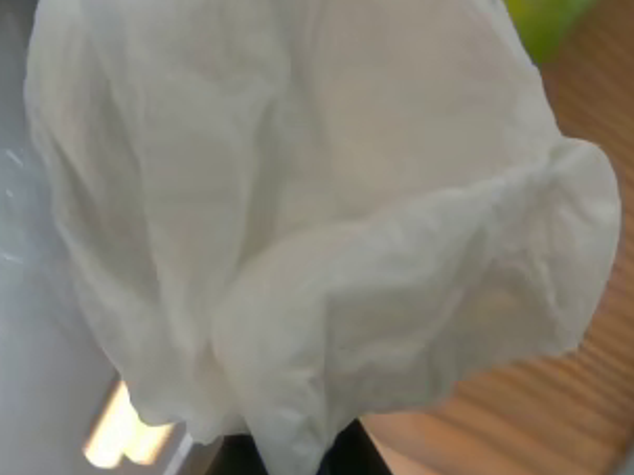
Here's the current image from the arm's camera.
the spot at pixel x=448, y=404 depth (from camera): 7.6in.
viewer distance to the spot at pixel x=396, y=285: 3.5in.
the spot at pixel x=628, y=49 distance from viewpoint: 6.6in.
farthest of the spot at pixel x=413, y=453 and the spot at pixel x=103, y=237: The spot at pixel x=413, y=453.
depth reading for the spot at pixel x=183, y=325: 3.6in.
distance camera to the spot at pixel x=126, y=329: 3.7in.
3D distance between the spot at pixel x=126, y=329 and the spot at pixel x=103, y=237: 0.5in.
est. distance the spot at pixel x=183, y=325 to the spot at pixel x=396, y=285: 1.1in.
